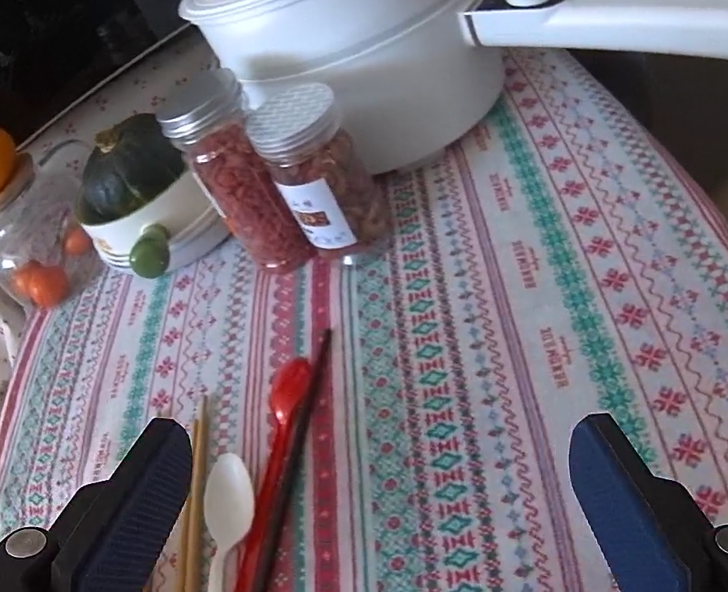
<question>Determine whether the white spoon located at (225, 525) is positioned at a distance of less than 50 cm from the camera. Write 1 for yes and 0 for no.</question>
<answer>1</answer>
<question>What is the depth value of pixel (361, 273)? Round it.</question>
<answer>Around 40 cm.</answer>
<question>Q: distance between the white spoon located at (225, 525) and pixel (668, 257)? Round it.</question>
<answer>That's roughly 30 cm.</answer>
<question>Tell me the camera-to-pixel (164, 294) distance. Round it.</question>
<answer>I'd estimate 47 cm.</answer>
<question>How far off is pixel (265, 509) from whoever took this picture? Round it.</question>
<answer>Maybe 30 cm.</answer>
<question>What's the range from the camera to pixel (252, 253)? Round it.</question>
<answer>The depth is 42 cm.</answer>
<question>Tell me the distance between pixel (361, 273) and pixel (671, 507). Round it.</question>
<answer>~33 cm</answer>
